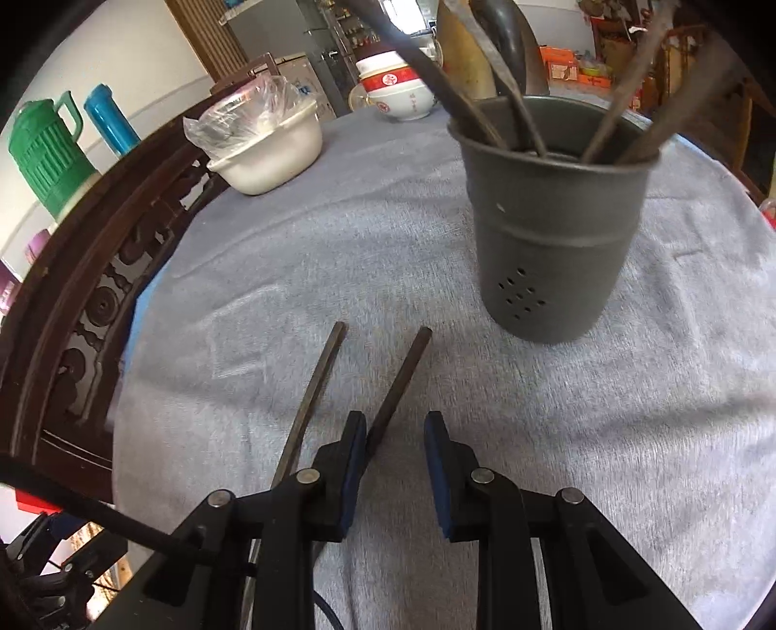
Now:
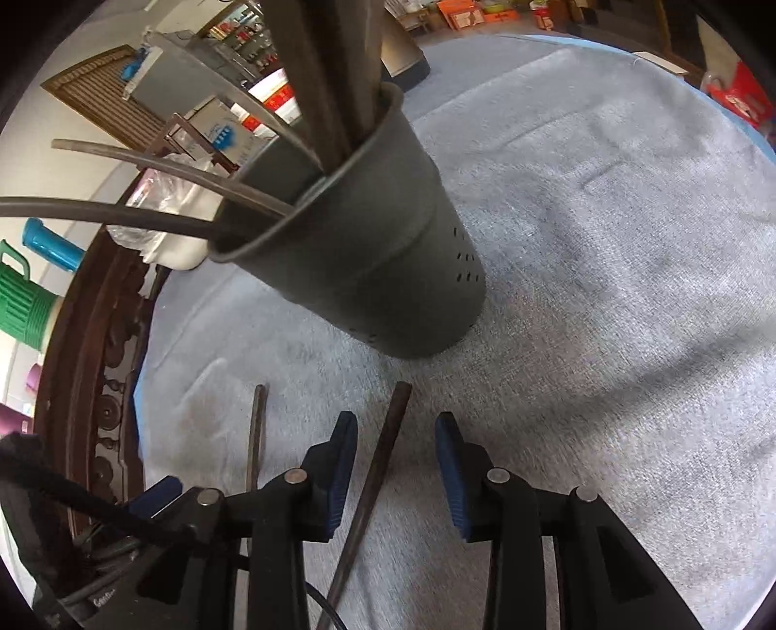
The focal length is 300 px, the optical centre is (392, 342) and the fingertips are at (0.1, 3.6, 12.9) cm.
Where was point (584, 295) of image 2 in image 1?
[672, 336]
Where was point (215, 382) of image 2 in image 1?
[264, 308]
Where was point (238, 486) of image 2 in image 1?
[269, 428]
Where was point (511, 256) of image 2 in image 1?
[622, 288]
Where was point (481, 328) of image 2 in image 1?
[595, 335]
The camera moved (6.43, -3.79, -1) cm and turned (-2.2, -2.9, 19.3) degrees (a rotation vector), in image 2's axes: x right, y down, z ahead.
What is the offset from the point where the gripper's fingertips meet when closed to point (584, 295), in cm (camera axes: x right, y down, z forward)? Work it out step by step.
Match in image 1: (672, 336)
Lens distortion: too large to triangulate
Depth by eye ~ 11.3 cm
Right of the camera ~ 8.6 cm
Down from the camera ~ -2.1 cm
From the fingertips = (right, down, depth) - fingertips = (8.6, -2.1, 11.3) - (0.1, 3.6, 12.9) = (8.5, -5.7, -1.6) cm
Between the fingers? no
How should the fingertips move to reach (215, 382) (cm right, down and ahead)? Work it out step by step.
Match in image 1: (264, 308)
Lens distortion: too large to triangulate
Depth by eye ~ 23.2 cm
Right of the camera ~ -15.8 cm
Down from the camera ~ 3.6 cm
From the fingertips = (right, down, depth) - fingertips = (-15.8, 3.6, 23.2) - (0.1, 3.6, 12.9) = (-15.9, 0.0, 10.3) cm
Between the fingers? no
